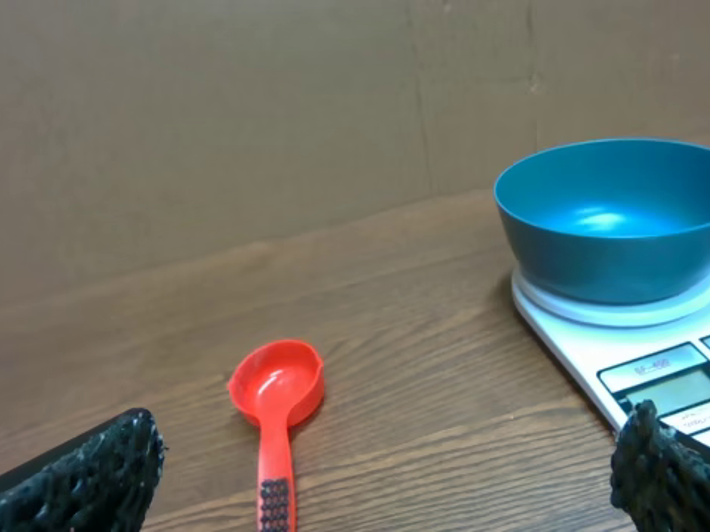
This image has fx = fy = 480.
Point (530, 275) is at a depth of 13.3 in.
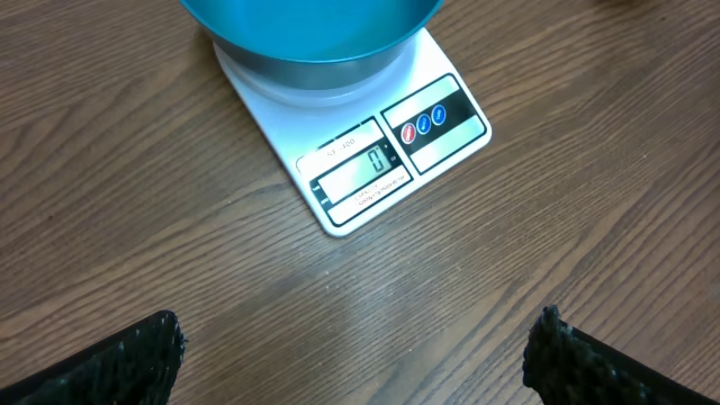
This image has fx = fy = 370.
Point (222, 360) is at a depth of 9.5 in.
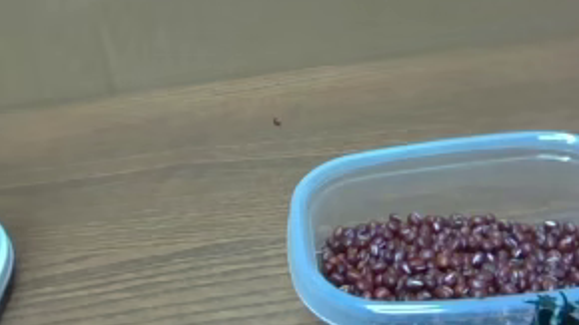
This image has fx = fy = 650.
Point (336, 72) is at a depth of 24.0 in.
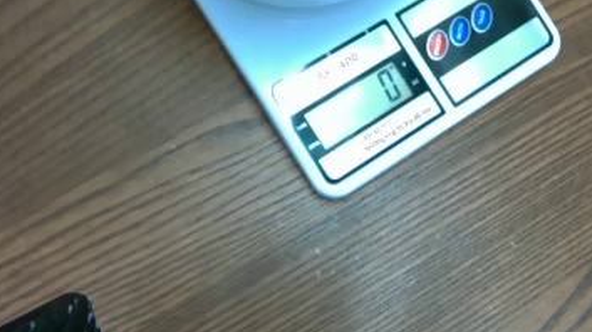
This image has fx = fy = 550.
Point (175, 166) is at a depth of 10.8 in.
